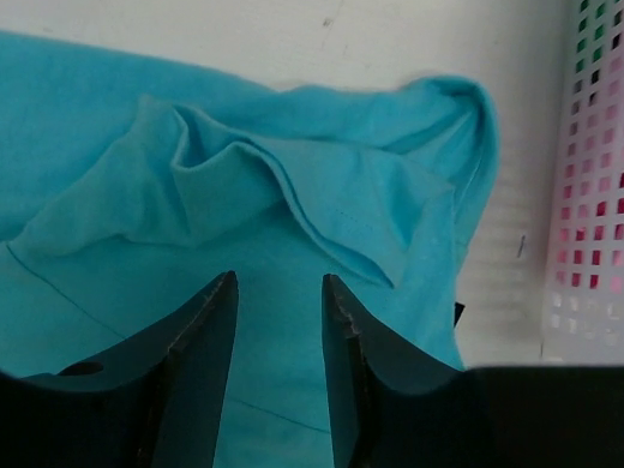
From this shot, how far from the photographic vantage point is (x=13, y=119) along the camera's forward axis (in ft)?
0.585

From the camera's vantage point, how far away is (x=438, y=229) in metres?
0.203

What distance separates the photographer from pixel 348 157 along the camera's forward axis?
193mm

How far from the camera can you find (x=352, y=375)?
8.1cm

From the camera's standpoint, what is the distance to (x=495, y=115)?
0.209 metres

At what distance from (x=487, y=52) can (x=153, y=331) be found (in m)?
0.222

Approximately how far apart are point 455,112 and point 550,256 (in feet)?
0.288

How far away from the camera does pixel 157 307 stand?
0.606 ft

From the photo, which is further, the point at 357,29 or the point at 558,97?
the point at 558,97

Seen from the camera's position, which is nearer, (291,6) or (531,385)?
(531,385)

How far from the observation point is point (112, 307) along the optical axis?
7.09 inches

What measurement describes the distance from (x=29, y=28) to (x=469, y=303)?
0.234 m

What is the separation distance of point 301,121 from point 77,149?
92mm

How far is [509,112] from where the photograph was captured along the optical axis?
0.246 meters

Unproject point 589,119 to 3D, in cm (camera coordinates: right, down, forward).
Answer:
(12.7, -5.3, 21.8)

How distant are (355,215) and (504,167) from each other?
104 millimetres

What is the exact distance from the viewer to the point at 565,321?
0.218 m

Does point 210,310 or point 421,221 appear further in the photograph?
point 421,221

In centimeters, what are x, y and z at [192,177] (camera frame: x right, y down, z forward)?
(-4.1, -1.9, 15.9)

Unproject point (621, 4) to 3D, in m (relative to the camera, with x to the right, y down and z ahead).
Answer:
(0.133, -0.099, 0.204)

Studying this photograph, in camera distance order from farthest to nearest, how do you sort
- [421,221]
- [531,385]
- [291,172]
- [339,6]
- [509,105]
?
[509,105]
[339,6]
[421,221]
[291,172]
[531,385]

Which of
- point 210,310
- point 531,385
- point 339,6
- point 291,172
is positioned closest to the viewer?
point 531,385

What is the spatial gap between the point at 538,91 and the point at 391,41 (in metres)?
0.086
